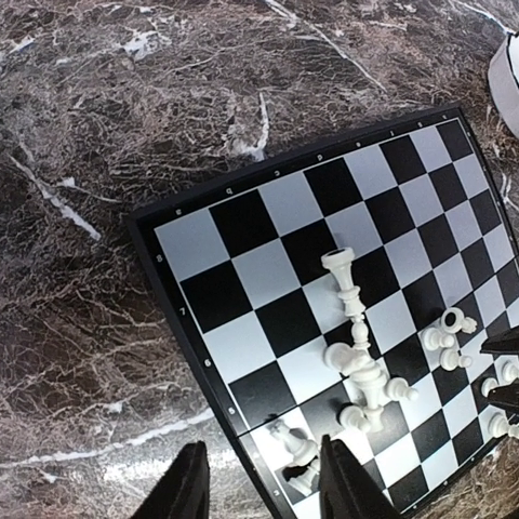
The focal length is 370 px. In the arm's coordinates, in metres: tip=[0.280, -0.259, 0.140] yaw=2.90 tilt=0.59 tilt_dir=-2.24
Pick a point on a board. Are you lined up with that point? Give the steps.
Board: at (400, 191)
Where the gripper would land: (210, 381)
Offset right in the picture ≈ 0.129 m
Offset up in the picture ≈ 0.116 m
Picture right, in the arm's axes = (cos(yaw), sin(yaw)) = (cos(2.90), sin(2.90)) = (-0.971, 0.239)
Picture up, in the arm's axes = (-sin(yaw), cos(yaw)) = (-0.239, -0.971)
Move = offset right * picture right + offset up * picture up = 0.129 * (-0.971, 0.239) + 0.116 * (-0.239, -0.971) = (-0.153, -0.082) m
New position = tip + move = (0.280, -0.259) + (-0.153, -0.082) = (0.127, -0.341) m
Length of the move = sqrt((-0.153)^2 + (-0.082)^2) = 0.174 m
Lined up (within 0.02 m)? 0.174 >= 0.02, so no
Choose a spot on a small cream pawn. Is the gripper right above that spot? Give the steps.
Small cream pawn: at (498, 427)
Where the gripper would land: (210, 381)
Offset right in the picture ≈ 0.225 m
Offset up in the picture ≈ -0.068 m
Picture right, in the arm's axes = (cos(yaw), sin(yaw)) = (cos(2.90), sin(2.90)) = (-0.971, 0.239)
Picture up, in the arm's axes = (-sin(yaw), cos(yaw)) = (-0.239, -0.971)
Move = offset right * picture right + offset up * picture up = 0.225 * (-0.971, 0.239) + (-0.068) * (-0.239, -0.971) = (-0.202, 0.120) m
New position = tip + move = (0.280, -0.259) + (-0.202, 0.120) = (0.078, -0.139) m
Length of the move = sqrt((-0.202)^2 + 0.120^2) = 0.235 m
Lined up (within 0.02 m)? 0.235 >= 0.02, so no
